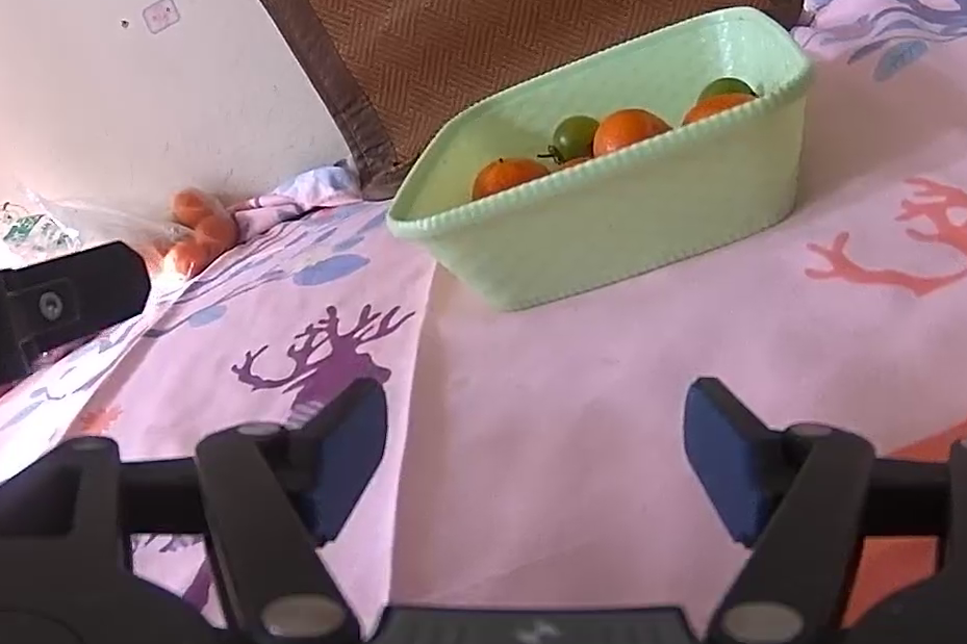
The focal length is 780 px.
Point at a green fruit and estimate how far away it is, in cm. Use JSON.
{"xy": [569, 137], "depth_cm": 38.4}
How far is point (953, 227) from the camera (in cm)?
22.1
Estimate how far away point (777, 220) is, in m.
0.27
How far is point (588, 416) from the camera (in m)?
0.22
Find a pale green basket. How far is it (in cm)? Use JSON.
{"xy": [708, 184], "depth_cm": 25.5}
